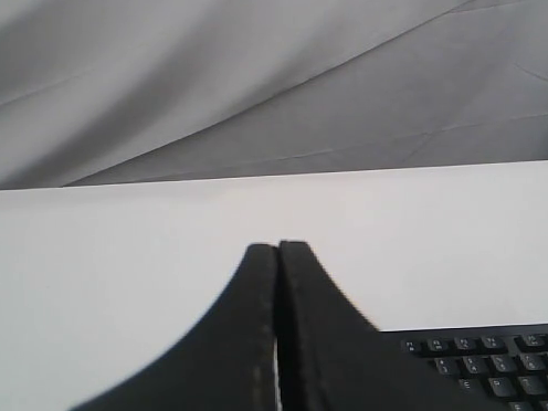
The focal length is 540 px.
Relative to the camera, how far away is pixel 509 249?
36.1 centimetres

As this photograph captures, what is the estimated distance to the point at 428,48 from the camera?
0.673 m

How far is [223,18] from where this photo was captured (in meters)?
0.656

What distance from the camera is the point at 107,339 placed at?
346 mm

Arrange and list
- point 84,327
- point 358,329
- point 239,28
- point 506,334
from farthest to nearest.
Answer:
point 239,28
point 84,327
point 506,334
point 358,329

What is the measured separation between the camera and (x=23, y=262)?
42.2 cm

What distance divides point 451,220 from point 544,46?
409mm

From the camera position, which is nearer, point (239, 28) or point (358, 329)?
point (358, 329)

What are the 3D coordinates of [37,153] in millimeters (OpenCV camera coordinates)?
(-332, -74, 762)

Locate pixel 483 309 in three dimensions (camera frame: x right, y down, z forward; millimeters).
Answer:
(119, 59, 318)

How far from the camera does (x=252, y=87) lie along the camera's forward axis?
706mm

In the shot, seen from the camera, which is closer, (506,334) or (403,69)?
(506,334)

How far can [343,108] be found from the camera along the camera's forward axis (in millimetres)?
720

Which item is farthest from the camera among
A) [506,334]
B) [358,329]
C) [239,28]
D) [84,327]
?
[239,28]

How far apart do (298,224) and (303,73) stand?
1.099ft

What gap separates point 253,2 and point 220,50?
7.5 centimetres

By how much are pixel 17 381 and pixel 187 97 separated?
464 mm

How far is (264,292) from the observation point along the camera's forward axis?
0.094 metres

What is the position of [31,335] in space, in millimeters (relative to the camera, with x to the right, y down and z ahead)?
(-155, 82, 360)

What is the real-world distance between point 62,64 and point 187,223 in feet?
1.281

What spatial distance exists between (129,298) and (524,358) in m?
0.240

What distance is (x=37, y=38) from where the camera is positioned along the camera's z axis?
0.676m

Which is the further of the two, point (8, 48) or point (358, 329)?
point (8, 48)
